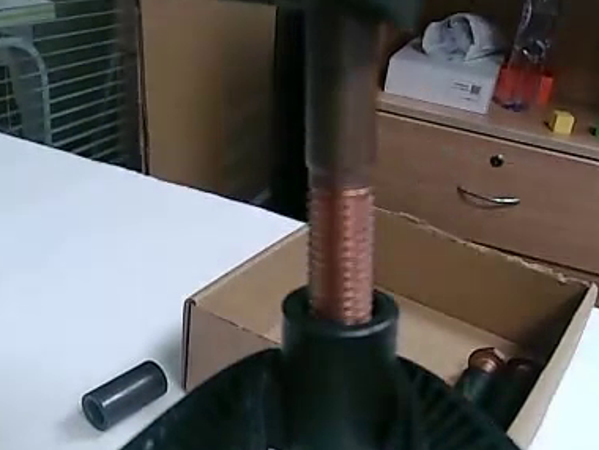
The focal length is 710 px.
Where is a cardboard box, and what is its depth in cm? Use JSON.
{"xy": [423, 78], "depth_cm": 121.8}
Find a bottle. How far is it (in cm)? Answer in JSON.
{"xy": [524, 70], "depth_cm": 123.9}
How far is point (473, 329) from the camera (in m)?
0.416
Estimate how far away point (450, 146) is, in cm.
118.6
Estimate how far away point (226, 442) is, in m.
0.106
